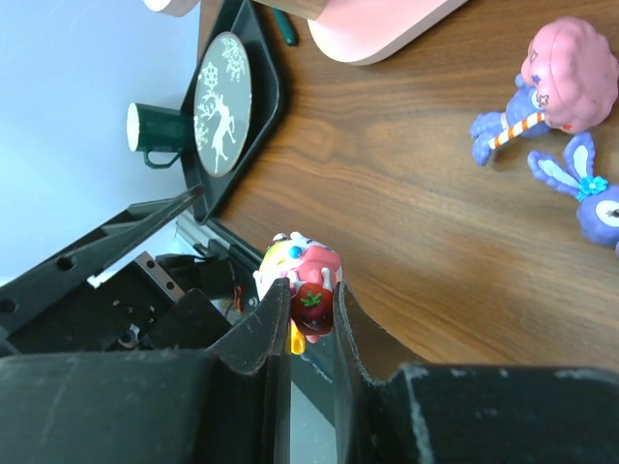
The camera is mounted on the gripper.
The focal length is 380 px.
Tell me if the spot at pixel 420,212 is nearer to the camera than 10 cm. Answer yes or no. no
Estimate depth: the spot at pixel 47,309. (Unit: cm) Somewhere near 20.0 cm.
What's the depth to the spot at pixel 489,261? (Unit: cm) It's roughly 27.8 cm from the lens.
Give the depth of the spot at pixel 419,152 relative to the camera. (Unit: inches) 12.7 in from the camera.
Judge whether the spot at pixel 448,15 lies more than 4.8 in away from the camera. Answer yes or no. yes
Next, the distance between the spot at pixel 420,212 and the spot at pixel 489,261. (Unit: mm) Around 73 mm, point to point.
